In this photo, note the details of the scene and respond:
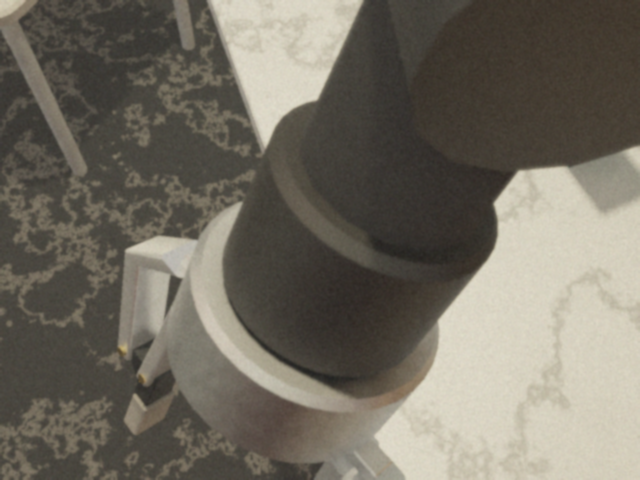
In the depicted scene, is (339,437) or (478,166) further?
(339,437)

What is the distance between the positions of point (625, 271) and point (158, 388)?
1.561 feet

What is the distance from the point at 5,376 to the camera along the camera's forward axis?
4.380 feet

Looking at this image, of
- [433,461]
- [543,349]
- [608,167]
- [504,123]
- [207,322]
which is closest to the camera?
[504,123]

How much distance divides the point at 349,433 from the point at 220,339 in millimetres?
48

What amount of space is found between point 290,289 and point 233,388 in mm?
39

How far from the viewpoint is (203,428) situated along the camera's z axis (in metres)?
1.304

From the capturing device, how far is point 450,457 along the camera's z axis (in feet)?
1.906

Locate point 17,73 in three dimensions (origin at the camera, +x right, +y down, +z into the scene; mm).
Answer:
(-652, -359, 1630)

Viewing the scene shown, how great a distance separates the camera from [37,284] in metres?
1.414

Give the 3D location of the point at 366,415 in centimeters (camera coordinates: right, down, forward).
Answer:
(1.3, 4.9, 21.1)

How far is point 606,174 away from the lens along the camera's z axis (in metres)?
0.699

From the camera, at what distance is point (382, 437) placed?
23.09 inches

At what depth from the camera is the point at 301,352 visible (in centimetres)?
19.9

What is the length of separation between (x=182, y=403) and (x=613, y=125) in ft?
4.101

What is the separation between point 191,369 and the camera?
0.219 m

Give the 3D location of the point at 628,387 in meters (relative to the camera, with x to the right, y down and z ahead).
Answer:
(0.249, 0.119, 0.609)

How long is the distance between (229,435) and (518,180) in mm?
528

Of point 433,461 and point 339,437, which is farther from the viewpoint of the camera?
point 433,461

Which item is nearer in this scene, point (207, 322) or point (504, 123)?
point (504, 123)

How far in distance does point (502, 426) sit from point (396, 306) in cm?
44.7

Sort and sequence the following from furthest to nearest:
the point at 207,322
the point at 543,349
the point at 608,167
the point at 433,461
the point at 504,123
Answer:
1. the point at 608,167
2. the point at 543,349
3. the point at 433,461
4. the point at 207,322
5. the point at 504,123

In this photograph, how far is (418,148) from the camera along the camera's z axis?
0.517 feet
